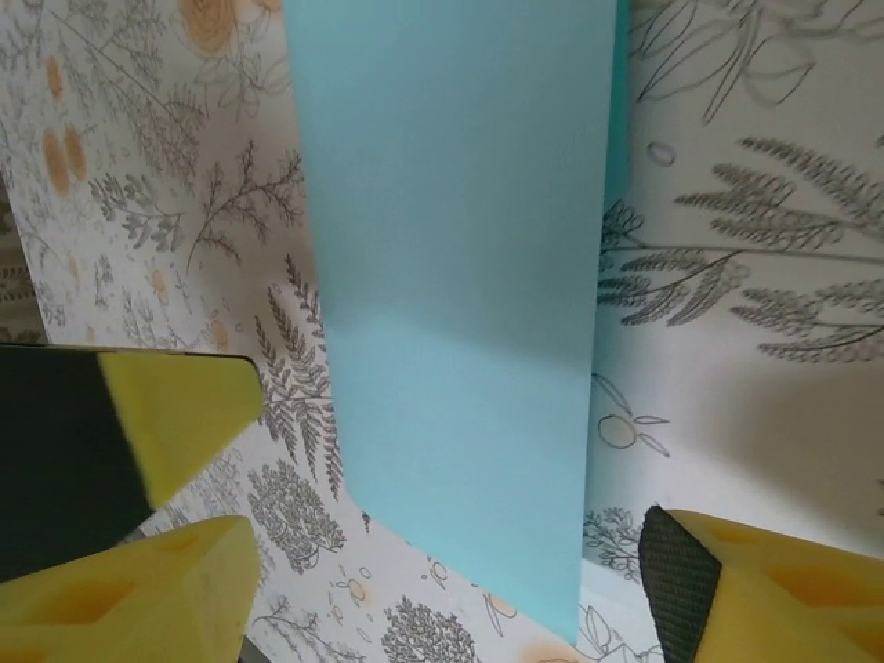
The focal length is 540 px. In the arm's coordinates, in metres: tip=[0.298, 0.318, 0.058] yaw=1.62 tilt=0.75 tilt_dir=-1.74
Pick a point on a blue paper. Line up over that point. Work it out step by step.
Blue paper: at (452, 116)
Going straight down, the gripper lands at: (573, 447)
Gap right in the image ≈ -0.032 m
Gap up in the image ≈ 0.073 m
Image right, in the arm's axes = (cos(yaw), sin(yaw)) = (cos(1.62), sin(1.62)) = (-0.049, 0.999)
Image up, in the arm's axes = (-sin(yaw), cos(yaw)) = (-0.999, -0.049)
Move = gap right × image right + gap up × image up = -0.032 × (-0.049, 0.999) + 0.073 × (-0.999, -0.049) = (-0.071, -0.036) m
New position = tip + move = (0.298, 0.318) + (-0.071, -0.036) = (0.227, 0.282) m
Length of the move = √((-0.071)² + (-0.036)²) = 0.080 m
Lined up before the move (within 0.02 m)? 0.080 ≥ 0.02, so no
